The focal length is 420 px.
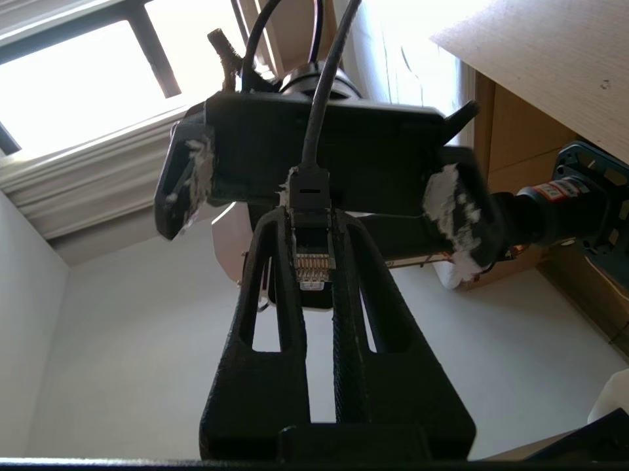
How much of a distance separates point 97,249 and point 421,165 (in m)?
3.12

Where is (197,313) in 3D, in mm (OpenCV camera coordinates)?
(-661, 437, 2329)

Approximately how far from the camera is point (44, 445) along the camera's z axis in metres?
1.91

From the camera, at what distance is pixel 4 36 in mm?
2045

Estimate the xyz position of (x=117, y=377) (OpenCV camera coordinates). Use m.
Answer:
(-1.031, 0.744, 2.115)

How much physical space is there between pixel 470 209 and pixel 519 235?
18.00 inches

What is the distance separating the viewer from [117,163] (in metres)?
2.55

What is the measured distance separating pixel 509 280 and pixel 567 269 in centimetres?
24.6

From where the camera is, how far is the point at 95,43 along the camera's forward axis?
2310 millimetres

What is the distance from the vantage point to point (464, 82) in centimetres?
130.0

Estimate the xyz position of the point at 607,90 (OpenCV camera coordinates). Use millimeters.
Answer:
(295, -147, 455)

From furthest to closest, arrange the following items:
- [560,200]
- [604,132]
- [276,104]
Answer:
[560,200]
[604,132]
[276,104]

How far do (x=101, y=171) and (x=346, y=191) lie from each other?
9.001 feet

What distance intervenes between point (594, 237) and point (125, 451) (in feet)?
6.47

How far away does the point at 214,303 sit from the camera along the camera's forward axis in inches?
92.63

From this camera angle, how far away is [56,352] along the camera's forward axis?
2330 mm

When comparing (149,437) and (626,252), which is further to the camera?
(149,437)

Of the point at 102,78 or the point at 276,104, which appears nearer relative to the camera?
the point at 276,104

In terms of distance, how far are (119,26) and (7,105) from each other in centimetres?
85.3

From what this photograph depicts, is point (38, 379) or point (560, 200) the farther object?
point (38, 379)

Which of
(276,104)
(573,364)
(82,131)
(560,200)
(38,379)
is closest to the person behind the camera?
(276,104)

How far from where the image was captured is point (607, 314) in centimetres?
178.8

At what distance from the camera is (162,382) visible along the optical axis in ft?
6.70
